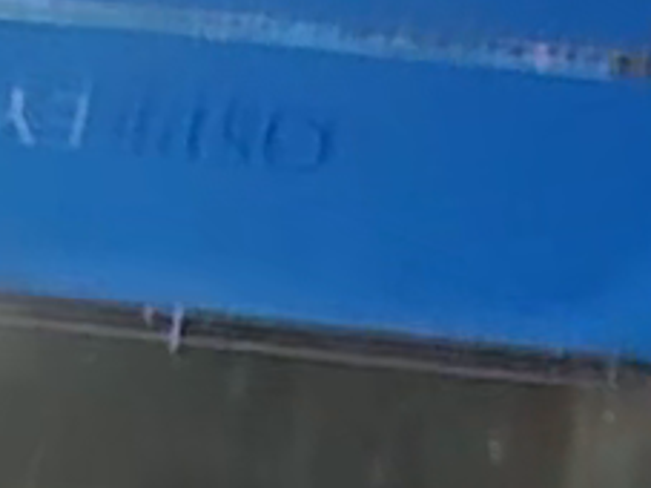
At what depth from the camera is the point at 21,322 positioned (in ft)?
2.004

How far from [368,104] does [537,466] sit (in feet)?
0.492

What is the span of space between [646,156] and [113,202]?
0.633 feet

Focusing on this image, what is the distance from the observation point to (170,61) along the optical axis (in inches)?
26.55

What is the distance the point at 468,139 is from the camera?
670 millimetres

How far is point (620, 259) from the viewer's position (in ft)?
2.121

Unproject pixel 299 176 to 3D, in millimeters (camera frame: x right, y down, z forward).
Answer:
(-9, -24, 662)

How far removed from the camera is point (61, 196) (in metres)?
0.642

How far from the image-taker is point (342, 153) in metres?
0.668

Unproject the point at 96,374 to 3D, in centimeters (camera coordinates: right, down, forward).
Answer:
(-7.7, 4.3, 60.9)

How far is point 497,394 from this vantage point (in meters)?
0.622

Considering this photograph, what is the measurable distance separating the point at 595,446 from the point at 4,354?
20.0cm

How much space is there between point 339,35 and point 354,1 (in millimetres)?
21

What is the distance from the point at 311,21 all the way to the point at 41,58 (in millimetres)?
102

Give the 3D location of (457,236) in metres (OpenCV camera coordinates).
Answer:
(0.046, -0.002, 0.644)

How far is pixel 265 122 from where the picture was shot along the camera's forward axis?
0.673 metres

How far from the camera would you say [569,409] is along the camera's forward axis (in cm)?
62.2

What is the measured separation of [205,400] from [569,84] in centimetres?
18.5
